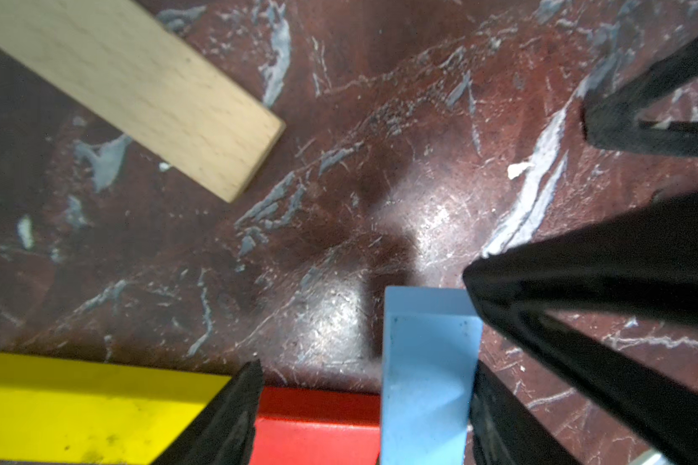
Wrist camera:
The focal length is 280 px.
sideways offset of the long yellow bar at column 42, row 409 from fingertips ... 11.0 cm to the left
left-right and up-down from the gripper's centerline to the light-blue block at column 434, row 325 ... 2.1 cm to the right, 2.2 cm up
hand-cam up/down offset from the gripper axis to the long yellow bar at column 42, row 409 ... 1.2 cm down
